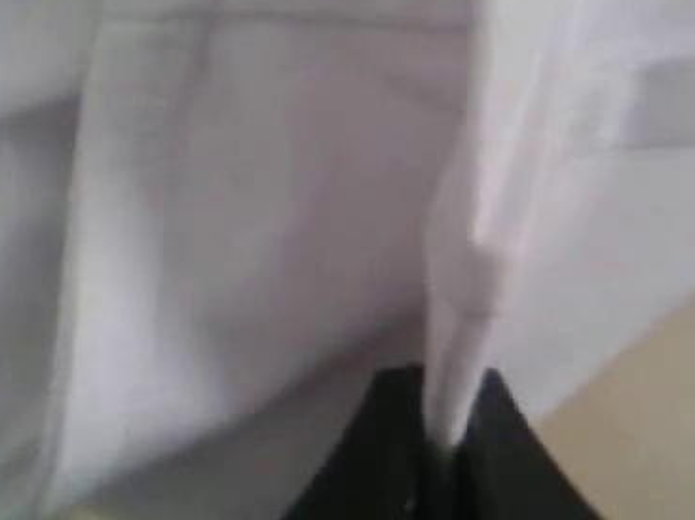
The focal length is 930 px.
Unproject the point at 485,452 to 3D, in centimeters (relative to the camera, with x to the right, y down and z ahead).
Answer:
(1.4, 1.9, 9.4)

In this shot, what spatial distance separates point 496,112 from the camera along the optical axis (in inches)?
6.20

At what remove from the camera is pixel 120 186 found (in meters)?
0.150

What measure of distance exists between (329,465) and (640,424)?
0.133m

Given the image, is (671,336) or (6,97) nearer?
(6,97)

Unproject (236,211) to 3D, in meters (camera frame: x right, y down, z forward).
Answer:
(-0.018, -0.008, 0.155)

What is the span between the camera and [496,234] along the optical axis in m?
0.165

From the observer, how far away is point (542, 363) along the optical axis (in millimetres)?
187

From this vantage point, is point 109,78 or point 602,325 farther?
point 602,325

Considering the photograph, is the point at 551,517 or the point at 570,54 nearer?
the point at 551,517

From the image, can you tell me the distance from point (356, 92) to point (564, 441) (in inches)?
3.83

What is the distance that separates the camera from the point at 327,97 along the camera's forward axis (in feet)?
0.500

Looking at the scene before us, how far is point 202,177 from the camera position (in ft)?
0.500

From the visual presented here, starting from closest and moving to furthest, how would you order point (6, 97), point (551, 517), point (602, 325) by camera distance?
point (551, 517), point (6, 97), point (602, 325)

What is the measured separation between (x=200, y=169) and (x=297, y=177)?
0.016 meters

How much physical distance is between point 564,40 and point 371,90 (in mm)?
34

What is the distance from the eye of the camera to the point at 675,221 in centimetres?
17.5

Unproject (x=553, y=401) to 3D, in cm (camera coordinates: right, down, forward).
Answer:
(4.3, 2.9, 19.5)

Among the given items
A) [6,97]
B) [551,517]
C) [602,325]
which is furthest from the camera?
[602,325]

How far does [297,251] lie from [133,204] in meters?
0.027

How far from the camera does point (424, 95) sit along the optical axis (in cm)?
15.5

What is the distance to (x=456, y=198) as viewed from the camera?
0.162 m
